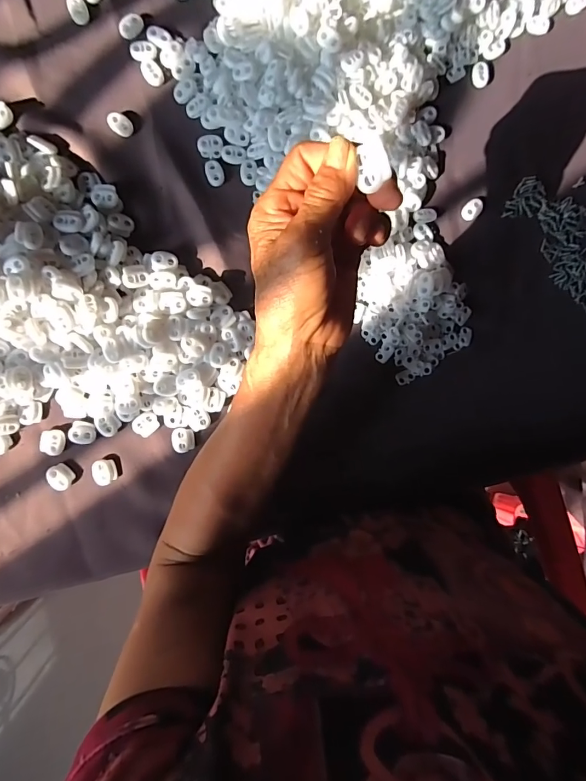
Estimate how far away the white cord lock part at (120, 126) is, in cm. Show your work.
Opposite edges: (107, 115), (133, 133)
Physical span ≈ 2.8 cm
Apparent span = sqrt((133 - 107)^2 + (133 - 115)^2) = 32 px
Focal length ≈ 420 px
Distance = focal length * physical span / apparent span = 420 * 2.8 / 32 = 36.8 cm
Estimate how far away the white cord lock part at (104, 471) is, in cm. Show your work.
Opposite edges: (104, 459), (104, 486)
Physical span ≈ 2.4 cm
Apparent span = 486 - 459 = 27 px
Distance = focal length * physical span / apparent span = 420 * 2.4 / 27 = 37.3 cm
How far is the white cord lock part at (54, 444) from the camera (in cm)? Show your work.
Opposite edges: (39, 442), (66, 442)
Physical span ≈ 2.3 cm
Apparent span = 66 - 39 = 27 px
Distance = focal length * physical span / apparent span = 420 * 2.3 / 27 = 35.8 cm
